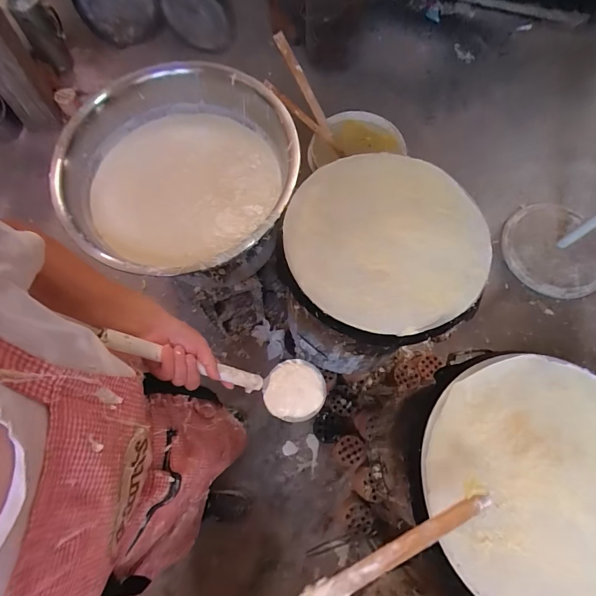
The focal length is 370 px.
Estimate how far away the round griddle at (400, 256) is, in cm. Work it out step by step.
Edges: (282, 241), (491, 241)
Actual span ≈ 40.1 cm
Span in the image = 491 − 282 = 209 px
Depth = focal length × actual span ÷ span in the image = 370 × 40.1 ÷ 209 = 71.0 cm
